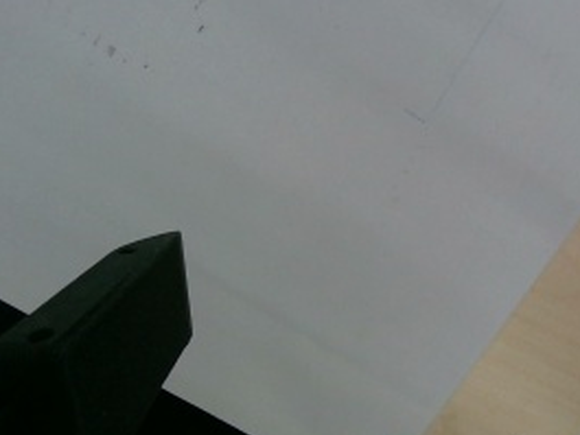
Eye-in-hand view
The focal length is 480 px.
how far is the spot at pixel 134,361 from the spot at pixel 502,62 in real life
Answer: Approximately 12.2 inches
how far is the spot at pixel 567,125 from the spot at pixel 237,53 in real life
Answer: Approximately 9.1 inches
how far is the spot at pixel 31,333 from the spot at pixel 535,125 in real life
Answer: Approximately 12.9 inches
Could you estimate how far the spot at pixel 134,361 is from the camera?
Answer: Approximately 3.1 inches
